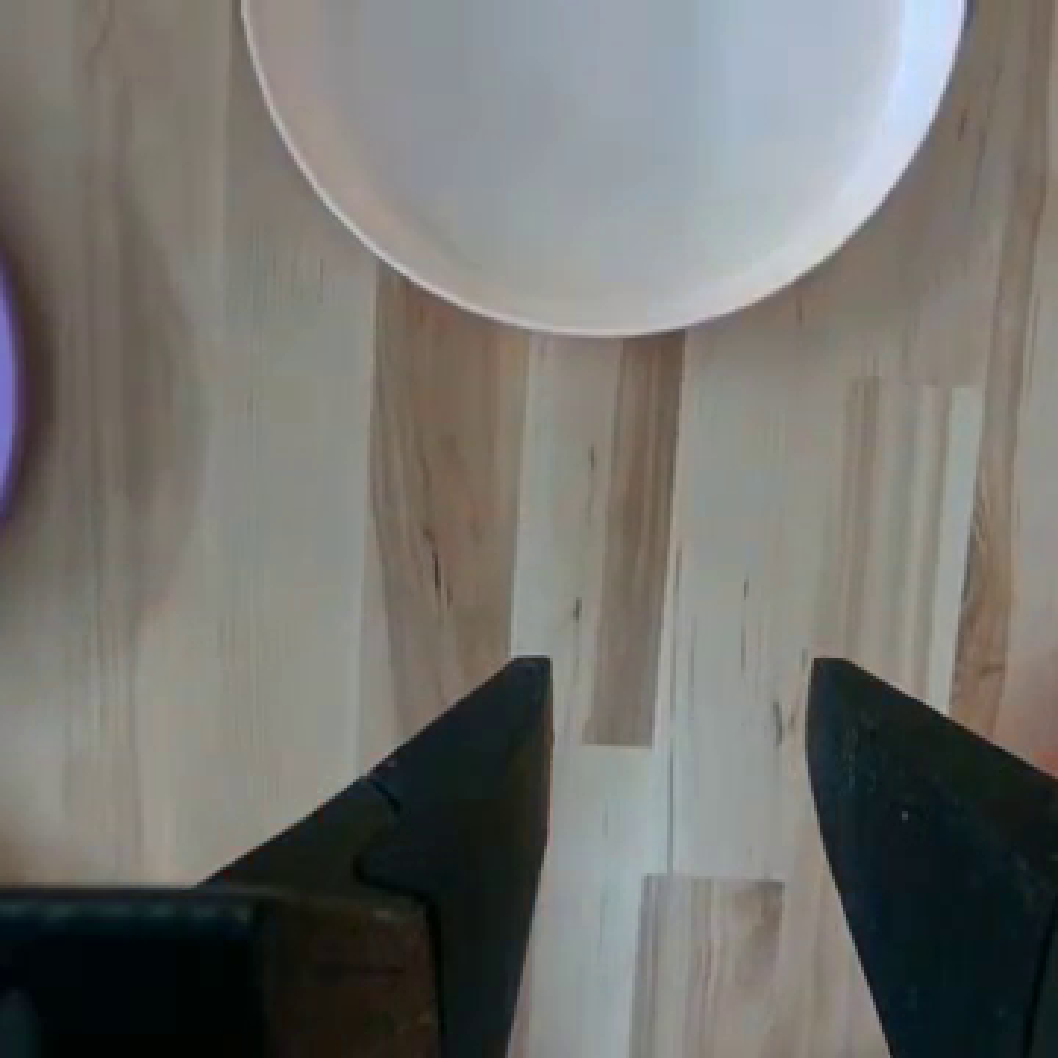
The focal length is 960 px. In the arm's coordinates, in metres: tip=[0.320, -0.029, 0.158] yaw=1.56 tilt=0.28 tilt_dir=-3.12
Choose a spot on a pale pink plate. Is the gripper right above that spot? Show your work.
Pale pink plate: at (601, 148)
Going straight down, the gripper lands at: (647, 563)
Offset right in the picture ~ -0.013 m
Offset up in the picture ~ 0.117 m
Picture right, in the arm's axes = (cos(yaw), sin(yaw)) = (cos(1.56), sin(1.56)) = (0.011, 1.000)
Picture up, in the arm's axes = (-sin(yaw), cos(yaw)) = (-1.000, 0.011)
Move = offset right * picture right + offset up * picture up = -0.013 * (0.011, 1.000) + 0.117 * (-1.000, 0.011) = (-0.117, -0.012) m
New position = tip + move = (0.320, -0.029) + (-0.117, -0.012) = (0.203, -0.041) m
Distance to move = sqrt((-0.117)**2 + (-0.012)**2) = 0.118 m
Lined up (within 0.02 m)? 0.118 >= 0.02, so no
